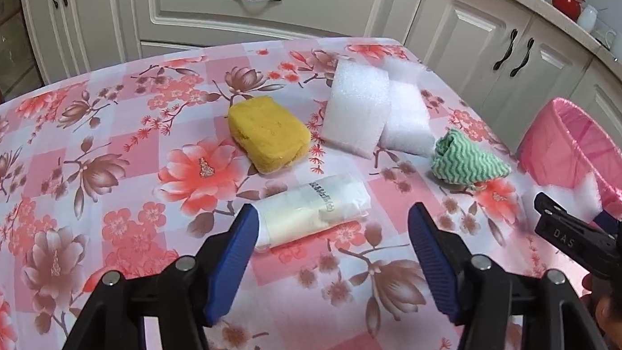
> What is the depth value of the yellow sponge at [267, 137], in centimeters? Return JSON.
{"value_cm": 21.1}
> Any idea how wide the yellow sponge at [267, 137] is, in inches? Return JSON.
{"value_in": 2.0}
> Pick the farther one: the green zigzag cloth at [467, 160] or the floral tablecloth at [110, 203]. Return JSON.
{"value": "green zigzag cloth"}
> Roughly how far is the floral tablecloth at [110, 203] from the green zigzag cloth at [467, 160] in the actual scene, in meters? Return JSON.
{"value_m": 0.310}
